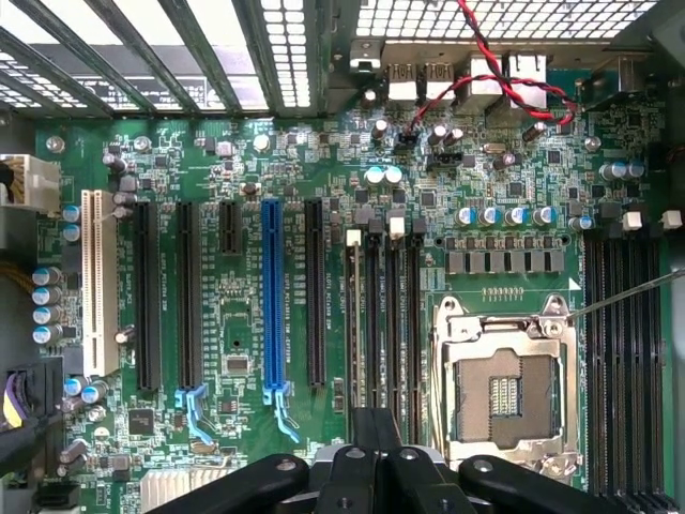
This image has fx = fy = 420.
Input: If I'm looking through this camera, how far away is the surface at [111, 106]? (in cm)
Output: 20.5 cm.
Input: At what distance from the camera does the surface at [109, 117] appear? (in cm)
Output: 20.5 cm.
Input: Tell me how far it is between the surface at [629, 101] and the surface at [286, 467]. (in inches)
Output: 9.2 in.
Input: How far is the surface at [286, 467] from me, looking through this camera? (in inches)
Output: 3.5 in.
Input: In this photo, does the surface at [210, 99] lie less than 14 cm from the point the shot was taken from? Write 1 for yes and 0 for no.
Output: 0
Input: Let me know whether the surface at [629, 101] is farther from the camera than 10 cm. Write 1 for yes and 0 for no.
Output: 1
